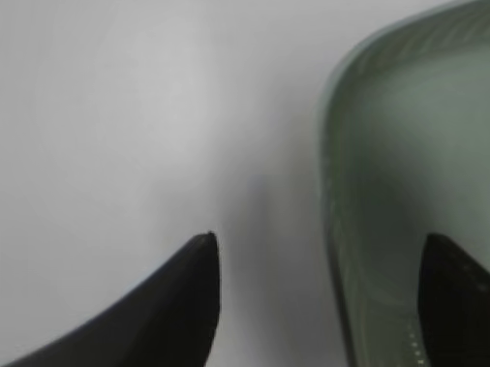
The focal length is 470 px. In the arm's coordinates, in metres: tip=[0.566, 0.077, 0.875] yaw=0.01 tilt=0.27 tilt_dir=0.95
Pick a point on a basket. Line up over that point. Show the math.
Basket: pixel (483, 119)
Where the gripper would land: (280, 184)
Error right in the image ≈ 0.096 m
Error up in the image ≈ 0.031 m
Image right, in the arm's axes = (cos(yaw), sin(yaw)) = (cos(0.01), sin(0.01)) = (1.000, 0.010)
Image up, in the arm's axes = (-sin(yaw), cos(yaw)) = (-0.010, 1.000)
Move = error right × image right + error up × image up = 0.096 × (1.000, 0.010) + 0.031 × (-0.010, 1.000) = (0.096, 0.032) m
Goal = tip + move = (0.566, 0.077) + (0.096, 0.032) = (0.662, 0.109) m
Distance to move = √(0.096² + 0.032²) = 0.101 m
Lined up before moving (within 0.02 m)? 0.101 ≥ 0.02, so no
